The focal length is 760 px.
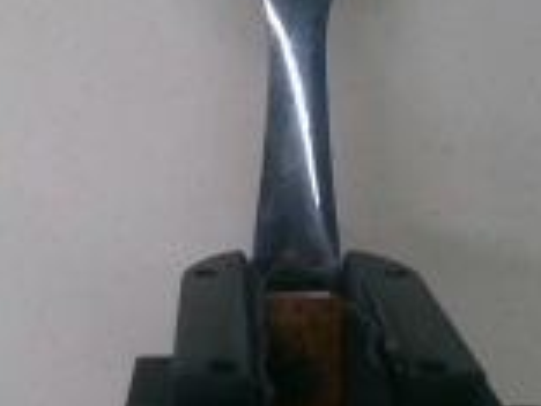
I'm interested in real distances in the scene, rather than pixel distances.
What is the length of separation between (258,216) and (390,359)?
2.8 centimetres

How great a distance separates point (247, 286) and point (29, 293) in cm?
6.2

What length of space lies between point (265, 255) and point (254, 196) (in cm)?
3.3

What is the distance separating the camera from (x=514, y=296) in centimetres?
12.0

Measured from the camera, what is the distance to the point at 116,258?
0.135 m

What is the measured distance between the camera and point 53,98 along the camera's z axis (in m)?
0.137

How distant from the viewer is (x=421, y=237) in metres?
0.123

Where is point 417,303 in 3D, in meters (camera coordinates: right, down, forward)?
(0.017, 0.012, 0.087)

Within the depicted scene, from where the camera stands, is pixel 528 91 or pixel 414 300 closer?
pixel 414 300

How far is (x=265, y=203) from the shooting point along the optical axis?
0.097 m

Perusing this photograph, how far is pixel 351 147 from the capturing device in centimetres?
12.6

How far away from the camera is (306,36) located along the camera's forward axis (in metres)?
0.094

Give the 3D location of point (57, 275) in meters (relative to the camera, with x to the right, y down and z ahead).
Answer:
(-0.039, 0.013, 0.137)

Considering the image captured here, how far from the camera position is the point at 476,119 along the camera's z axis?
0.121 m

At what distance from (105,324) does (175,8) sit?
57 mm

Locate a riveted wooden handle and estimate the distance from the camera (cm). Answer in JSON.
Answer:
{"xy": [296, 376], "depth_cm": 9.2}

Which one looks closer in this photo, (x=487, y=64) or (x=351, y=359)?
(x=351, y=359)
